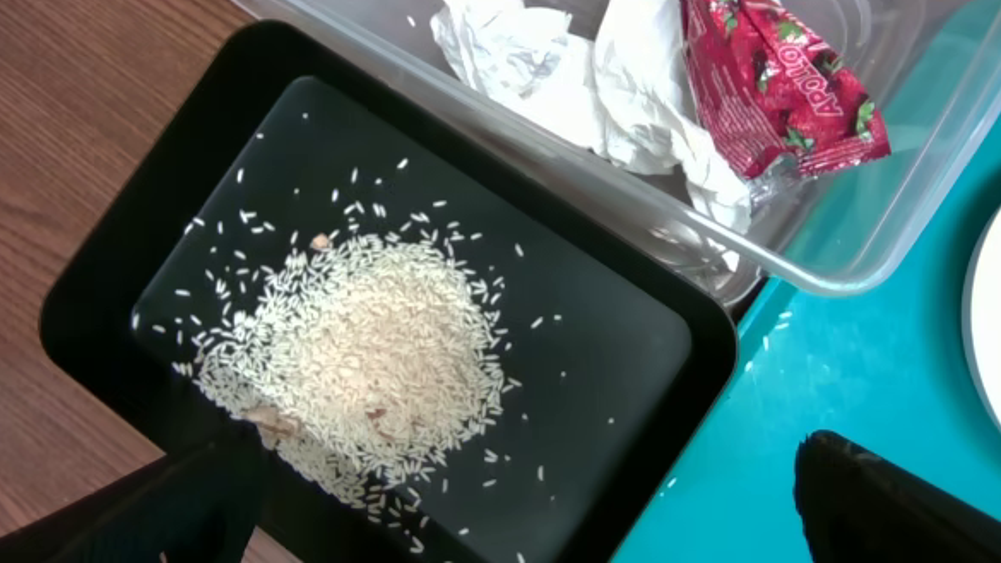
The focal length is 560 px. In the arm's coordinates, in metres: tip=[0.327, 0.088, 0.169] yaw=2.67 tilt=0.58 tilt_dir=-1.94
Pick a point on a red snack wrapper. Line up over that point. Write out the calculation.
Red snack wrapper: at (784, 103)
Spot straight below the gripper: (556, 371)
Error right in the picture ~ 0.089 m
Error up in the picture ~ 0.106 m
Picture right, in the arm's axes = (cos(yaw), sin(yaw)) = (cos(2.67), sin(2.67)) = (-0.891, 0.454)
Picture up, in the arm's axes = (-sin(yaw), cos(yaw)) = (-0.454, -0.891)
Move = error right * picture right + error up * picture up = 0.089 * (-0.891, 0.454) + 0.106 * (-0.454, -0.891) = (-0.127, -0.054) m
Target = tip + move = (0.327, 0.088) + (-0.127, -0.054) = (0.200, 0.034) m
Distance to move = sqrt((-0.127)**2 + (-0.054)**2) = 0.138 m
Lined up before the move (within 0.02 m)? 0.138 >= 0.02, so no
